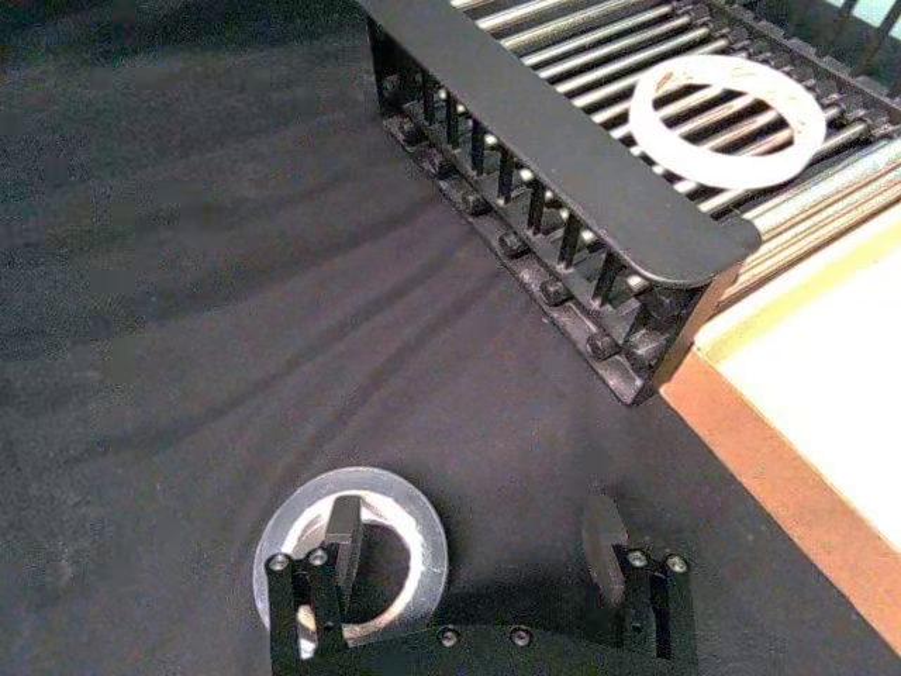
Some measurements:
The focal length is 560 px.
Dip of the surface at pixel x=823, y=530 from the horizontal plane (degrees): 90
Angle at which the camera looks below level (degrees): 57
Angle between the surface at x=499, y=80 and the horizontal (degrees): 1
